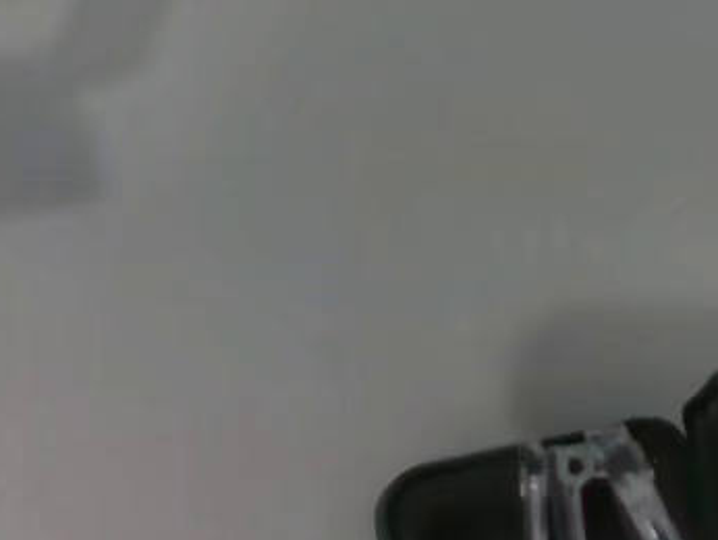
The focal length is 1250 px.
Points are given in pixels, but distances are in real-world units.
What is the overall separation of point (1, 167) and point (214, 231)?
4.5cm

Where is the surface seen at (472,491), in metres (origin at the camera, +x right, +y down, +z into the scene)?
(0.022, 0.042, 0.241)

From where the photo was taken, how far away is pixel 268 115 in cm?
28.1

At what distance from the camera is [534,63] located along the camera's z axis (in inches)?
11.59

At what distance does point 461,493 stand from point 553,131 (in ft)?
0.304

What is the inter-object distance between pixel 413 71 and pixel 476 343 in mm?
66

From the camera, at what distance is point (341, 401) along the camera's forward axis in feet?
0.862

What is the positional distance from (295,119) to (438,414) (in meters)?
0.073

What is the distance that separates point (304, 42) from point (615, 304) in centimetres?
9.3

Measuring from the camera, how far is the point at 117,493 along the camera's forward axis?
0.827 ft

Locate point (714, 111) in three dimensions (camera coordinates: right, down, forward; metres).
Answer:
(0.086, -0.039, 0.298)

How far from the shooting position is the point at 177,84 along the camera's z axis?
0.280 m

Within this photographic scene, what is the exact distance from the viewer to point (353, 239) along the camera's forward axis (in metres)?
0.274

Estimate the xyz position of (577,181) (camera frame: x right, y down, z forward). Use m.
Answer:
(0.050, -0.020, 0.286)

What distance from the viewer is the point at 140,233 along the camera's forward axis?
0.879ft

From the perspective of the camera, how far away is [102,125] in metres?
0.275

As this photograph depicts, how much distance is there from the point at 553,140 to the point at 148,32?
94 millimetres

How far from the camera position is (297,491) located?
256 millimetres
